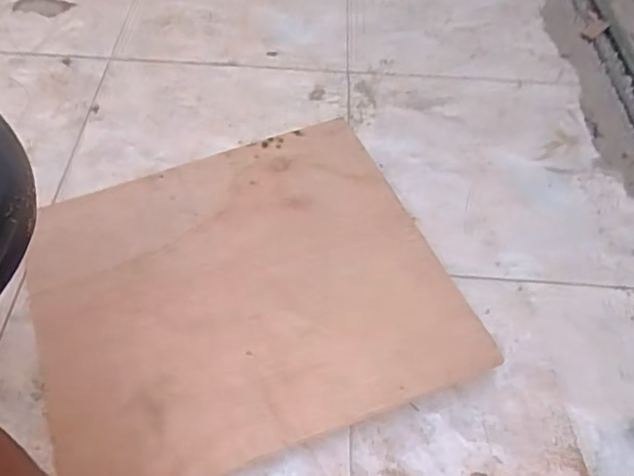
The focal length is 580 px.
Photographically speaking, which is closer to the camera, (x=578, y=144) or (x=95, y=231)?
(x=95, y=231)

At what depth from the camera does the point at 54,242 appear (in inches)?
27.05

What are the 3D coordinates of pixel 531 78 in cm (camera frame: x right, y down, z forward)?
(35.1, -26.3, 99.6)

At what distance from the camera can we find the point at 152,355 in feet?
2.008

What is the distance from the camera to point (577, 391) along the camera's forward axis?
0.646 meters

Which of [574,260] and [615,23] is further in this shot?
[615,23]

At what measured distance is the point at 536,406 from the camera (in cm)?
63.6

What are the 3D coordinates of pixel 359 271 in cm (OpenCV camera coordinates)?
(4.9, 3.9, 68.3)

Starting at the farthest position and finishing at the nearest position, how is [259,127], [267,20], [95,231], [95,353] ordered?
[267,20]
[259,127]
[95,231]
[95,353]

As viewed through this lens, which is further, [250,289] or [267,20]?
[267,20]

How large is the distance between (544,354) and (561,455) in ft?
0.376

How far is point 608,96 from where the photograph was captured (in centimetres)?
97.1

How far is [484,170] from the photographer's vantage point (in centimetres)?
84.4

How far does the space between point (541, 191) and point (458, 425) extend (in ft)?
1.226

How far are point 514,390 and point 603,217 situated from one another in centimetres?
30.4

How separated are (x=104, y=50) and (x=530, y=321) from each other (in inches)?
31.82

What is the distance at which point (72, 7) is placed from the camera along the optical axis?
3.412 ft

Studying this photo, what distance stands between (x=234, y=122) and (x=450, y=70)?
386 millimetres

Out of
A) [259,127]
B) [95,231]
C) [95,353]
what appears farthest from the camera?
[259,127]

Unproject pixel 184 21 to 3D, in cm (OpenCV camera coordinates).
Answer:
(-24.0, -38.8, 103.4)

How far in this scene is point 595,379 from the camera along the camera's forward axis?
25.74 inches

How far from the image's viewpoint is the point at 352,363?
0.609 m

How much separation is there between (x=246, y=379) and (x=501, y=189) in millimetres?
452
